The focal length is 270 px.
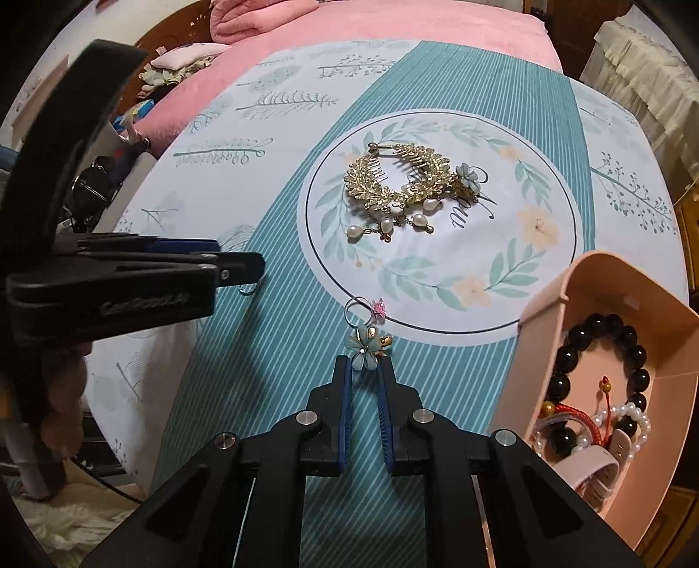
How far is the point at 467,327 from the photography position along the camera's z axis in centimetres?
13.5

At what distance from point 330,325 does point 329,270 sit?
0.034 meters

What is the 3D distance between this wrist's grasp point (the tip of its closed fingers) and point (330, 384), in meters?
0.032

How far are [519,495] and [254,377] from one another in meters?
0.147

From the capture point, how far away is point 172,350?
168 mm

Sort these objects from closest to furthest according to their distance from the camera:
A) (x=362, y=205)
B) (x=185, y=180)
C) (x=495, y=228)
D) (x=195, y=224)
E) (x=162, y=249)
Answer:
1. (x=162, y=249)
2. (x=495, y=228)
3. (x=362, y=205)
4. (x=195, y=224)
5. (x=185, y=180)

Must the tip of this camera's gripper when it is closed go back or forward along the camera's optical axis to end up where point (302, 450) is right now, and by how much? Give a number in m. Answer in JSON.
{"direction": "back", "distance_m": 0.060}

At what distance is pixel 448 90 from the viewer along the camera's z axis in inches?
7.84

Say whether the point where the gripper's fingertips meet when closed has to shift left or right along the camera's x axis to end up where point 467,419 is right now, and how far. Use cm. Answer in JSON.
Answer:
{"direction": "right", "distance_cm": 5.4}

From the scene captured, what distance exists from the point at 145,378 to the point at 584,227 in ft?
1.191

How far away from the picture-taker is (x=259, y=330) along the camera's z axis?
15.7 centimetres

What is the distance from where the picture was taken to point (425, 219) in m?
0.153

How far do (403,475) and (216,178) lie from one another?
0.276 m

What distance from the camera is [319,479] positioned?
124 millimetres

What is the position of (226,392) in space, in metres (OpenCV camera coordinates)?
(-0.086, 0.058, 0.150)

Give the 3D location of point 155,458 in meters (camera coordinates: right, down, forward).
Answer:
(-0.170, 0.131, 0.143)

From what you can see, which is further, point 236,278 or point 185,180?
point 185,180

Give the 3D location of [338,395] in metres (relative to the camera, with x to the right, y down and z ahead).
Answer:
(-0.008, 0.035, 0.095)

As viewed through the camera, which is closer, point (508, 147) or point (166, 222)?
point (508, 147)

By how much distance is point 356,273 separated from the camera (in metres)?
0.156

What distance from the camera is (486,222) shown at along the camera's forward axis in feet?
0.493

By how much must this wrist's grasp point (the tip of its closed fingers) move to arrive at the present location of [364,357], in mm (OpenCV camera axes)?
(1, -8, 5)

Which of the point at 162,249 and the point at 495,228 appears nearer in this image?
the point at 162,249

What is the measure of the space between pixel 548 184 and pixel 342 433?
0.207 metres

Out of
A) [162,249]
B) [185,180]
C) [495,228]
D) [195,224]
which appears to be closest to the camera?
[162,249]

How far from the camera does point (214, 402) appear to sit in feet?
0.489

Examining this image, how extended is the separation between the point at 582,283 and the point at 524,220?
0.061 m
